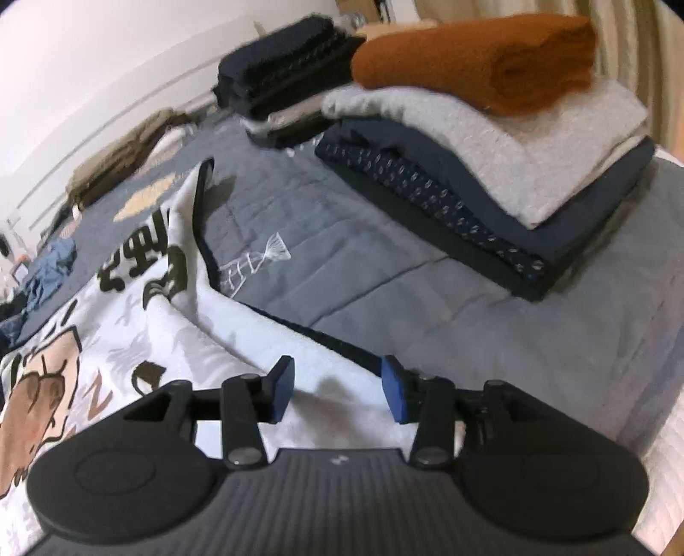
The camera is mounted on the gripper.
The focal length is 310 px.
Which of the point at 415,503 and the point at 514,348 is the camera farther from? point at 514,348
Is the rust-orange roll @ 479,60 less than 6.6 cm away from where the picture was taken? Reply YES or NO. NO
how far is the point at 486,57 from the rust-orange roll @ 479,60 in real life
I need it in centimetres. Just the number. 0.6
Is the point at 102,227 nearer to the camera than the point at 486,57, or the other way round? point at 486,57
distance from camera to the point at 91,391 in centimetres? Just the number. 24.4
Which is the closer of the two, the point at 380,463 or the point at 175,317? point at 380,463
